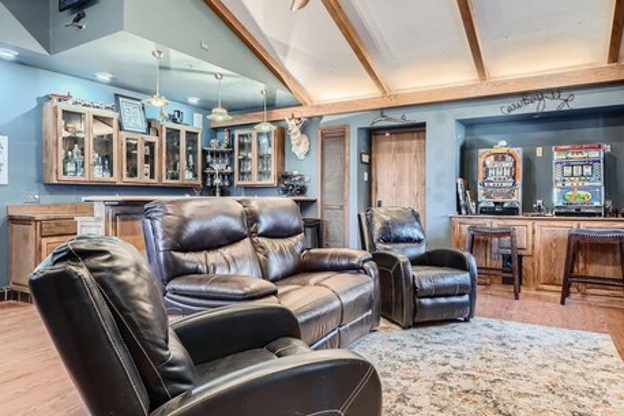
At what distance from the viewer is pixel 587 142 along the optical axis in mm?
5292

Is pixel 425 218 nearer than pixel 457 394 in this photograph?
No

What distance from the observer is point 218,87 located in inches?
240

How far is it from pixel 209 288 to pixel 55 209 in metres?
3.64

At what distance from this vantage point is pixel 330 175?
6702 mm

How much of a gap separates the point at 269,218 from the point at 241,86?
130 inches

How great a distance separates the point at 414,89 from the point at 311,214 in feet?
8.07

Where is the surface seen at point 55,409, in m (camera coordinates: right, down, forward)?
(-1.32, 1.03, 2.16)

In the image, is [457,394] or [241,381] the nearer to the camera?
[241,381]

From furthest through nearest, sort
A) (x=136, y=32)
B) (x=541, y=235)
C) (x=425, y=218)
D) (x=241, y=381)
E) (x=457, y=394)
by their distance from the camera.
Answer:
(x=425, y=218) → (x=541, y=235) → (x=136, y=32) → (x=457, y=394) → (x=241, y=381)

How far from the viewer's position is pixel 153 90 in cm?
624

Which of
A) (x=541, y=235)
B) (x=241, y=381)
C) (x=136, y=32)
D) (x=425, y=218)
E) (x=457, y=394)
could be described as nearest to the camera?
(x=241, y=381)

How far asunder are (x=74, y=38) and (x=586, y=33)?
535 cm

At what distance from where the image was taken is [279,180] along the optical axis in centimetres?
705

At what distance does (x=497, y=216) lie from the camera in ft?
16.8

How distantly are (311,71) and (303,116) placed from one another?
83 centimetres

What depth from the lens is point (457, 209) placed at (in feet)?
18.4

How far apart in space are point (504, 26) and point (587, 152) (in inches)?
66.2

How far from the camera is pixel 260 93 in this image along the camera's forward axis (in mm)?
6366

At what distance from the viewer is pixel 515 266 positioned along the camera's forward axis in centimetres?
464

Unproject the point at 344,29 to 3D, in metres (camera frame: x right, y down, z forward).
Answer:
(0.38, -2.12, 5.06)

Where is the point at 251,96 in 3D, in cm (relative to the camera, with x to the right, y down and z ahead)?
(-94, -172, 654)
